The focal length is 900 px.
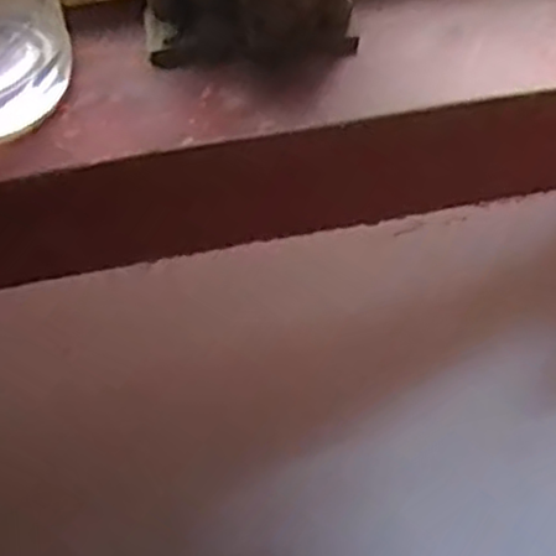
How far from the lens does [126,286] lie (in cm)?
41.1

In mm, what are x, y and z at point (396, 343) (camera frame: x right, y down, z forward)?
(65, 35, 487)

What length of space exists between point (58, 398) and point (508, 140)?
0.272 meters

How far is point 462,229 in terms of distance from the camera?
41.9cm

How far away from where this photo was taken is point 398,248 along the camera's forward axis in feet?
1.378

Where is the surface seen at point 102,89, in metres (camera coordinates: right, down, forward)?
(-0.072, -0.078, 0.374)

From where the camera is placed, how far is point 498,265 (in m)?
0.439

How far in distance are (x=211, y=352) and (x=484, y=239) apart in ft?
0.517

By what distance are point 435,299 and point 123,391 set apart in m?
0.177

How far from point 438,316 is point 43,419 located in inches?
8.61

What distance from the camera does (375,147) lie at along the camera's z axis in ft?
1.232

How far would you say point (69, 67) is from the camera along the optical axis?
0.379 meters

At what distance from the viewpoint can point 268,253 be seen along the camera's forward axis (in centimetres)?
40.8

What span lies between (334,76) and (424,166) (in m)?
0.057

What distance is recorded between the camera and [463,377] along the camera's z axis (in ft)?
1.724

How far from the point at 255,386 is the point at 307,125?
0.207 meters

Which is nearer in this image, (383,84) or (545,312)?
(383,84)

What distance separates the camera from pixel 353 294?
0.447 metres

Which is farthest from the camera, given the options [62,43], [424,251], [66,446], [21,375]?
[66,446]

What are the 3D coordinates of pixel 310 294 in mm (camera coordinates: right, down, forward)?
(16, 7, 445)

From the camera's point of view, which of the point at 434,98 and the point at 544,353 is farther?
the point at 544,353

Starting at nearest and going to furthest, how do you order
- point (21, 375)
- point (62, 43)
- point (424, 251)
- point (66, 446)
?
1. point (62, 43)
2. point (424, 251)
3. point (21, 375)
4. point (66, 446)
